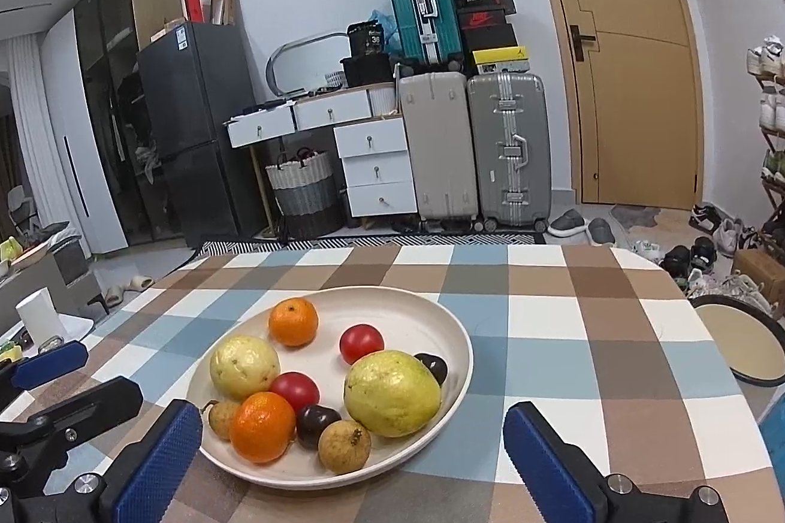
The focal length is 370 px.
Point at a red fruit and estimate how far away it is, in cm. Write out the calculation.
Position in the image: (360, 339)
Opposite edges: (340, 351), (378, 332)
Size in the image = √((378 − 340)² + (351 − 332)²) = 42 px
Real size ≈ 3.0 cm
Depth = focal length × real size ÷ size in the image = 370 × 3.0 ÷ 42 = 26.4 cm
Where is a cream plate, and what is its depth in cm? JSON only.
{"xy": [413, 323], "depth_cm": 29.2}
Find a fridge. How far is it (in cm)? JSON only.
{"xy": [193, 72], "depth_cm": 182.1}
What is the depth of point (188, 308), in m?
0.42
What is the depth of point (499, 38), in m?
1.38
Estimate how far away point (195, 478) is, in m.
0.20
